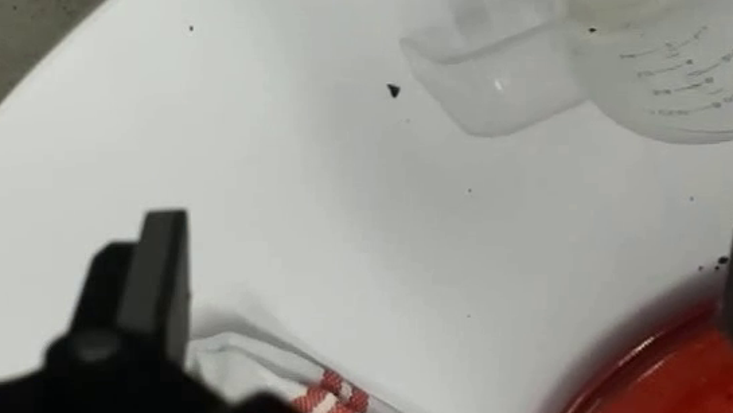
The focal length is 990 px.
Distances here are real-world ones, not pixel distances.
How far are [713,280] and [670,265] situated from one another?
0.02 metres

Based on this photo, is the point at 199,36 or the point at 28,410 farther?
the point at 199,36

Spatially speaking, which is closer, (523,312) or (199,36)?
(199,36)

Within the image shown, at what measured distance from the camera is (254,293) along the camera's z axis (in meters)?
0.40

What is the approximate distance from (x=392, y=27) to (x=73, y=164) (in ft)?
0.43

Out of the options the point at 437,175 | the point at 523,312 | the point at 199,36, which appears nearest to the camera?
the point at 199,36

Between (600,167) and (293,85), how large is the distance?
0.12 m

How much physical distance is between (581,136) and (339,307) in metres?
0.12

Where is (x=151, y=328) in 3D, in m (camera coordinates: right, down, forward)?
(-0.025, 0.014, 0.115)

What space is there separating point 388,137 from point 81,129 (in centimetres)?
11.5

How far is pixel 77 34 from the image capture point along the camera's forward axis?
0.35 metres

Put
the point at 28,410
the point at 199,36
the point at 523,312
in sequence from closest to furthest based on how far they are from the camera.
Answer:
the point at 28,410, the point at 199,36, the point at 523,312

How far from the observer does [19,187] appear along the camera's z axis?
0.37 m

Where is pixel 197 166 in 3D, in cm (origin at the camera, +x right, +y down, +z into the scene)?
(-6.5, -1.5, 37.2)

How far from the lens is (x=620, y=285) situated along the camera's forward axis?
0.40m

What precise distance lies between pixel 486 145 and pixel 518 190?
22 millimetres

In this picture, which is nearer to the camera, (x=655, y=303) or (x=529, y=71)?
(x=529, y=71)

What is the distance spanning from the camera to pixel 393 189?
38.1 cm

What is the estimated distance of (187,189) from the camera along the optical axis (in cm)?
37.5

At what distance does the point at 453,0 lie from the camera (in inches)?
13.89

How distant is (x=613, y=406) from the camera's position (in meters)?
0.39

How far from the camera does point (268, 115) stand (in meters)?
0.36

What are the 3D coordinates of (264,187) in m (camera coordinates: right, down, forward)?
(-0.040, -0.007, 0.377)
